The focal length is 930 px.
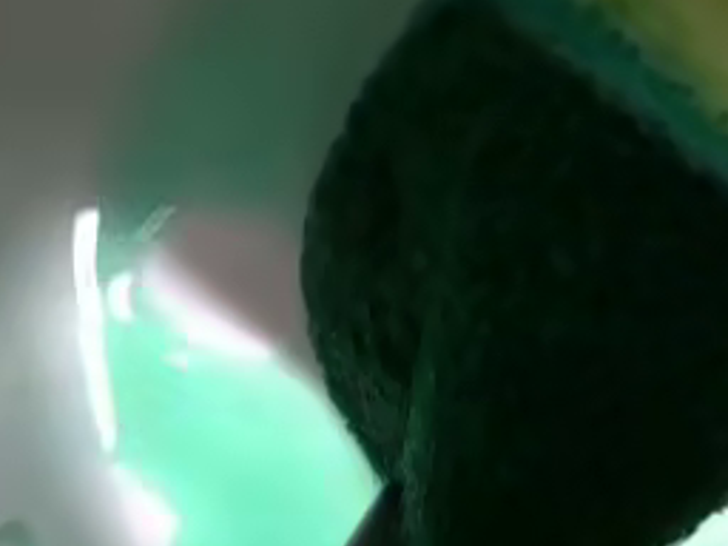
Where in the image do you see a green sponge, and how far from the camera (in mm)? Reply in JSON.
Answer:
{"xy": [646, 322], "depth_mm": 67}

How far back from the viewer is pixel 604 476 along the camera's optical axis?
2.67 inches

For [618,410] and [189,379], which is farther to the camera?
[189,379]

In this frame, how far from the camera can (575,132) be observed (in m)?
0.069

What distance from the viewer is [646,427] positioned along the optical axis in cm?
6.7

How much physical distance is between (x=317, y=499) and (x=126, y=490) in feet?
0.073

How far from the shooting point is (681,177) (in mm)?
67

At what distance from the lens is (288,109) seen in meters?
0.085

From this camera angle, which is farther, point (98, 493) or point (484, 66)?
point (98, 493)

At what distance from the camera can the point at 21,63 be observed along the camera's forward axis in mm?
83

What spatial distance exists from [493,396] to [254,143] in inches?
1.36

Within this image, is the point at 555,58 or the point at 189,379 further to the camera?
the point at 189,379

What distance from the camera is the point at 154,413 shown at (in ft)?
0.350

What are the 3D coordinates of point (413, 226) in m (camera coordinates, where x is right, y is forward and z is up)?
(0.004, 0.078, 0.004)

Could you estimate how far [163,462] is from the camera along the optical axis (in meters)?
0.110

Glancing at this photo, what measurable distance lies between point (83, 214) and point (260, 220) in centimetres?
1.7

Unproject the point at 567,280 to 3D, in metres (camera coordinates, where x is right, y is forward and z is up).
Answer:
(0.015, 0.068, -0.001)
